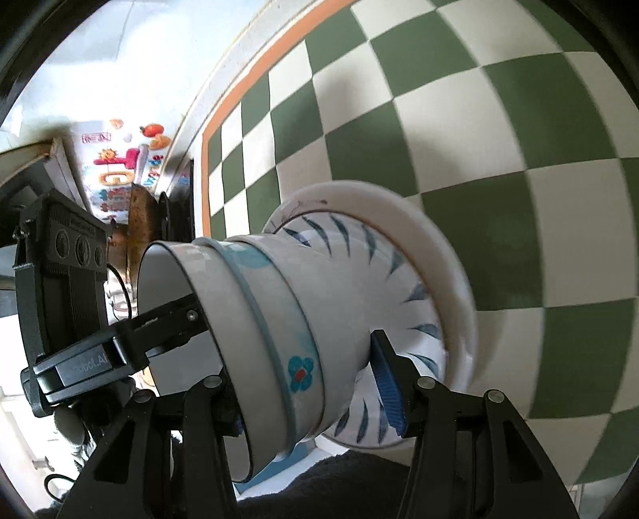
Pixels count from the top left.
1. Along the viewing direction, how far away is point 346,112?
around 17.6 centimeters
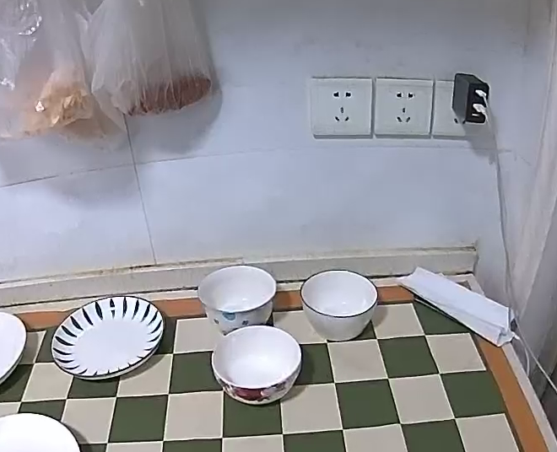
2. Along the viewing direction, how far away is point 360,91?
around 74.2 centimeters
